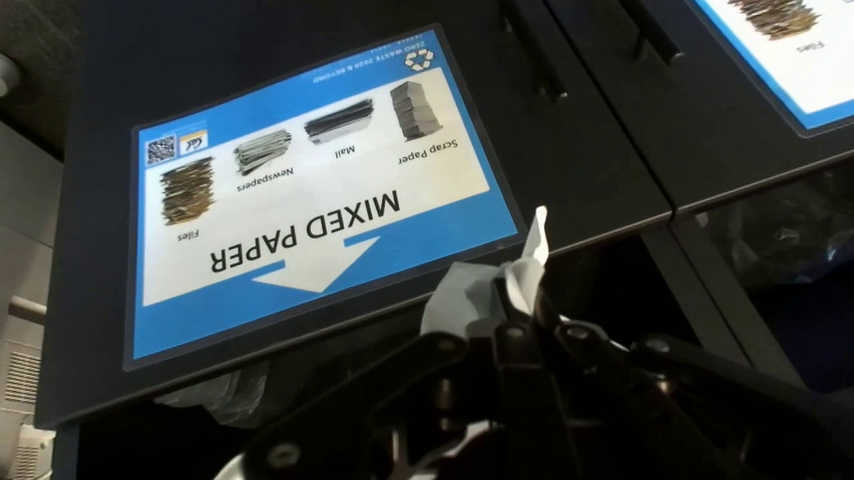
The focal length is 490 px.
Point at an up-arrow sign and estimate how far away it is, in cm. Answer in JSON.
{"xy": [317, 193], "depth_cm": 37.4}
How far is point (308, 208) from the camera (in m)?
0.37
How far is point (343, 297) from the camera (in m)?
0.33
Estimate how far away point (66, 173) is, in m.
0.44
